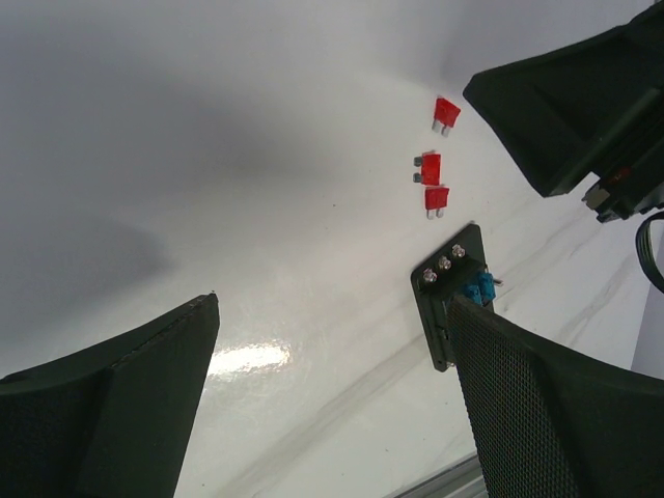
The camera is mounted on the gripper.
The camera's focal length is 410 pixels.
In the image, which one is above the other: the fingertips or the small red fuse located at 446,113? the small red fuse located at 446,113
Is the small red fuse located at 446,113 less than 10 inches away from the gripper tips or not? yes
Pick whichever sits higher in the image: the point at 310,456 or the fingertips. the fingertips
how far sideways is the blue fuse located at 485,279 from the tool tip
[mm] right: 106 millimetres
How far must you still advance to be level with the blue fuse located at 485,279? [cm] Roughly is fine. 7 centimetres
